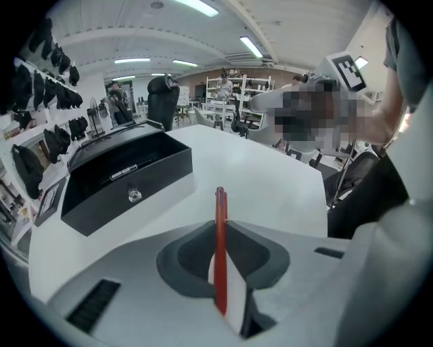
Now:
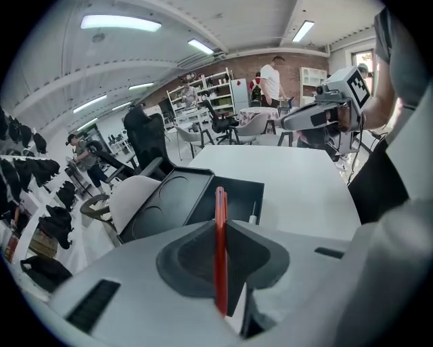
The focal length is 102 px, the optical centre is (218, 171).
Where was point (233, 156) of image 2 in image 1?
[211, 137]
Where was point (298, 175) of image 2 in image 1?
[259, 174]
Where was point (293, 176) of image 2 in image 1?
[252, 172]
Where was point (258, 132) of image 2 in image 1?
[269, 142]
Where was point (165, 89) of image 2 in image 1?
[206, 75]
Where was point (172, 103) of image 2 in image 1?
[208, 90]
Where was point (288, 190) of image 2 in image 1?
[231, 180]
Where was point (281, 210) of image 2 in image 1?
[200, 193]
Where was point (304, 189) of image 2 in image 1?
[253, 190]
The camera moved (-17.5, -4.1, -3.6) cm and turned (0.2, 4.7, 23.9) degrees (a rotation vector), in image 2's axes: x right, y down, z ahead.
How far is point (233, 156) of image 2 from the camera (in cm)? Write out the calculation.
Same point in image 1: (211, 137)
Lens distortion: small
With the camera's turn undone = (211, 137) rotated by (-0.2, -4.7, -23.9) degrees = (189, 144)
Disparity in x = 189 - 233 = -44 px
Pixels from centre = 189 - 218 = -29 px
Depth = (focal length × move right - pixels from centre × move ahead) / disparity = (102 × (-17.5) - (-29) × (-3.6)) / (-44) = (-1785 - 104.4) / (-44) = -1889.4 / (-44) = 42.9 cm
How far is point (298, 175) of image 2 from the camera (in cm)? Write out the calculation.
Same point in image 1: (259, 174)
Lens distortion: too large to triangulate
Depth by eye ≈ 27.0 cm
